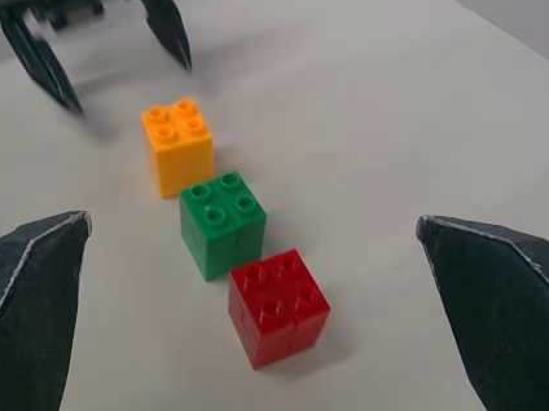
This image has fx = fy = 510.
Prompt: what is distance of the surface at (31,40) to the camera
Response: 27.3 centimeters or so.

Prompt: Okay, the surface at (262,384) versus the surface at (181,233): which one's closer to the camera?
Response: The closer one is the surface at (262,384).

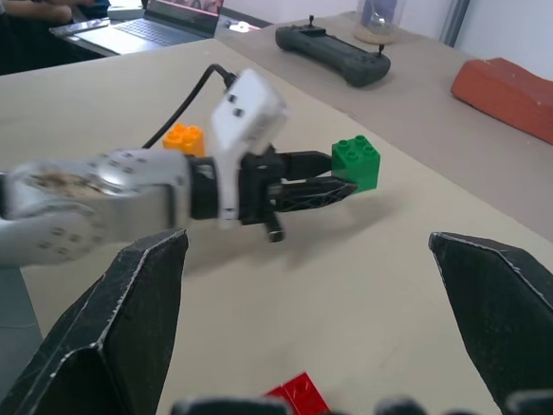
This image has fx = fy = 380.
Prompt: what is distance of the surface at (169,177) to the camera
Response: 23.9 centimeters or so.

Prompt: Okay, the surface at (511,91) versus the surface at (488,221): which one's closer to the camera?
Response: The closer one is the surface at (488,221).

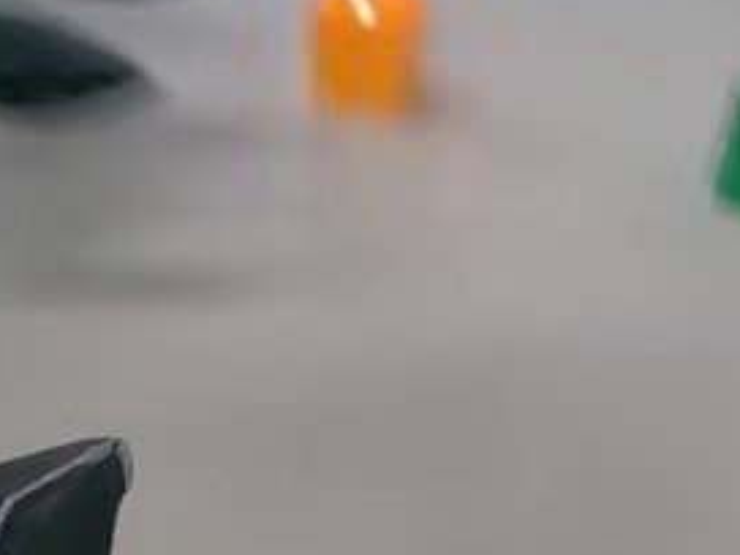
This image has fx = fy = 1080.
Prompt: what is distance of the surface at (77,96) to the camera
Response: 27.5 centimeters or so.

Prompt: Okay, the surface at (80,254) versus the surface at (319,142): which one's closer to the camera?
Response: The closer one is the surface at (80,254).

